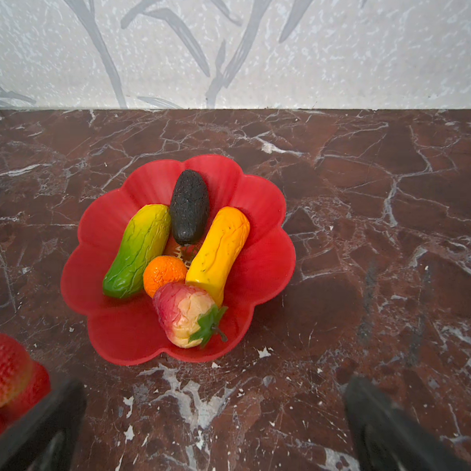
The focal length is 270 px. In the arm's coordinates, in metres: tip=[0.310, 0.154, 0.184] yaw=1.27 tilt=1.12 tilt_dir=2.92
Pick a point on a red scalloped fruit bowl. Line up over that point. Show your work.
Red scalloped fruit bowl: pixel (125, 332)
Going straight down, the gripper lands at: (242, 424)
Offset right in the picture ≈ -0.109 m
Offset up in the picture ≈ 0.072 m
Picture right, in the arm's axes = (cos(yaw), sin(yaw)) = (cos(1.27), sin(1.27)) = (0.296, 0.955)
Picture up, in the arm's axes = (-sin(yaw), cos(yaw)) = (-0.955, 0.296)
Move = offset right * picture right + offset up * picture up = -0.109 * (0.296, 0.955) + 0.072 * (-0.955, 0.296) = (-0.101, -0.083) m
Goal = tip + move = (0.310, 0.154) + (-0.101, -0.083) = (0.209, 0.071) m
Distance to move = sqrt((-0.101)^2 + (-0.083)^2) = 0.131 m
Already lined up (within 0.02 m)? 0.131 >= 0.02, so no
